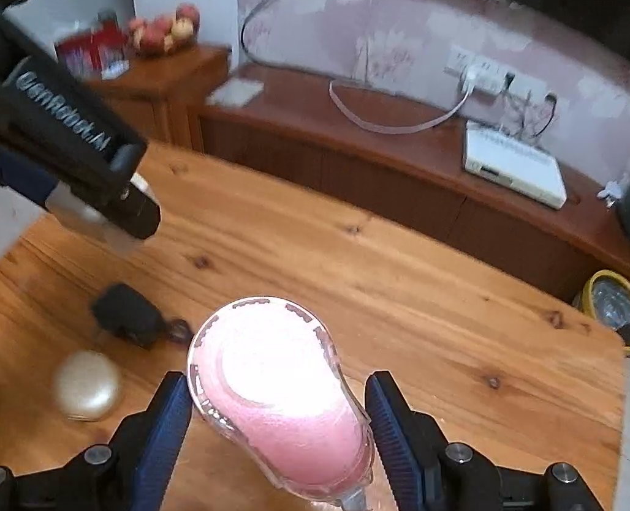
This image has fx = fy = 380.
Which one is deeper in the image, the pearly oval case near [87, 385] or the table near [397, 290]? The table
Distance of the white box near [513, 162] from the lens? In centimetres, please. 93.4cm
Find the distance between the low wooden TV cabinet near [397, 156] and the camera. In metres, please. 0.942m
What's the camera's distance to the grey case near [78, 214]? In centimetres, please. 13.0cm
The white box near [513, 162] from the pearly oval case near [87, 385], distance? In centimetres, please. 107.4cm
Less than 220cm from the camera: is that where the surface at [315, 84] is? Yes
